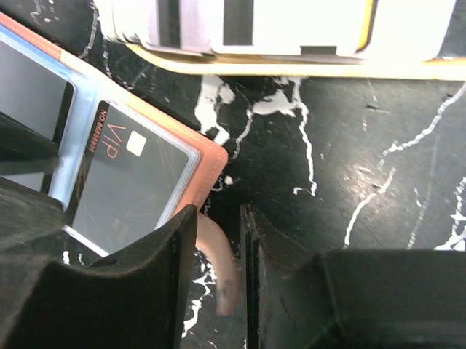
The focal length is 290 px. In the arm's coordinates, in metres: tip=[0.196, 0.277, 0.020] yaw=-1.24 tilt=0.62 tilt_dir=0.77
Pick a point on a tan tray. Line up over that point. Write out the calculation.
Tan tray: pixel (437, 69)
Spot straight below the gripper: (221, 204)
Offset right in the image ≈ 0.083 m
Offset up in the image ≈ 0.068 m
Image right, in the arm's axes = (cos(yaw), sin(yaw)) = (cos(-1.24), sin(-1.24)) = (0.325, -0.946)
Image up, in the arm's axes = (-sin(yaw), cos(yaw)) = (0.946, 0.325)
Move = offset right × image right + offset up × image up = 0.083 × (0.325, -0.946) + 0.068 × (0.946, 0.325) = (0.091, -0.056) m
Target = tip + move = (0.196, 0.277) + (0.091, -0.056) = (0.287, 0.221) m
Length of the move = √(0.091² + (-0.056)²) = 0.107 m
Lined up to begin with (within 0.02 m)? 0.107 ≥ 0.02, so no
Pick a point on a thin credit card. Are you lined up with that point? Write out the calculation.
Thin credit card: pixel (136, 170)
Spot straight below the gripper: (221, 204)
Offset right in the image ≈ -0.042 m
Offset up in the image ≈ 0.020 m
Image right, in the arm's axes = (cos(yaw), sin(yaw)) = (cos(-1.24), sin(-1.24)) = (0.325, -0.946)
Image up, in the arm's axes = (-sin(yaw), cos(yaw)) = (0.946, 0.325)
Move = offset right × image right + offset up × image up = -0.042 × (0.325, -0.946) + 0.020 × (0.946, 0.325) = (0.005, 0.046) m
Target = tip + move = (0.196, 0.277) + (0.005, 0.046) = (0.201, 0.323) m
Length of the move = √(0.005² + 0.046²) = 0.046 m
Lined up (within 0.02 m)? 0.046 ≥ 0.02, so no
